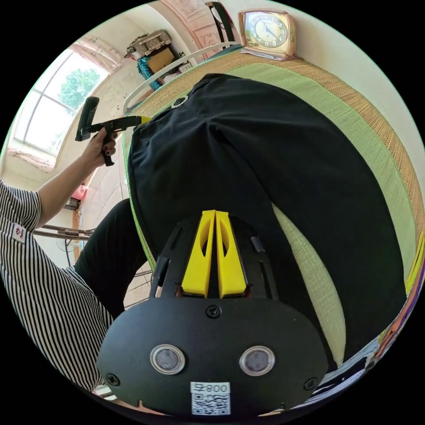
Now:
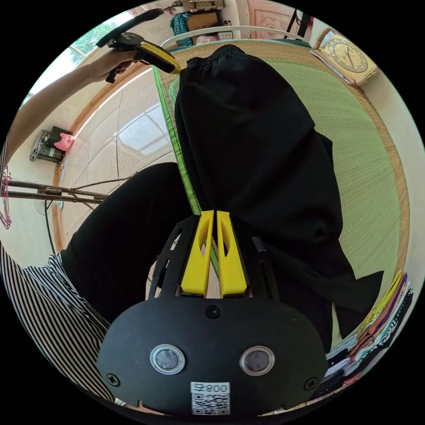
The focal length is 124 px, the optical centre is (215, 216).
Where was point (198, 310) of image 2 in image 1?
on the gripper
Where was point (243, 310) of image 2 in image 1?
on the gripper
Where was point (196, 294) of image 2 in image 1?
on the gripper
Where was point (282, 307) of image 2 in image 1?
on the gripper
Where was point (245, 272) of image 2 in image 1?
on the gripper
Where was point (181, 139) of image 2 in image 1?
moved
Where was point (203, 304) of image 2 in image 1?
on the gripper
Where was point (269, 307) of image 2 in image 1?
on the gripper
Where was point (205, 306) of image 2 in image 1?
on the gripper
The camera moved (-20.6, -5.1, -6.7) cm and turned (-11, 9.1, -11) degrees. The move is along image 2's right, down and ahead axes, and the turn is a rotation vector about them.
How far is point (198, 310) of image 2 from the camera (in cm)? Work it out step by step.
In image 1: it moves with the camera, so can't triangulate
Estimated depth: about 4.4 cm
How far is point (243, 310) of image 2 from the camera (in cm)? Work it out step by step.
In image 1: it moves with the camera, so can't triangulate
Estimated depth: about 4.4 cm
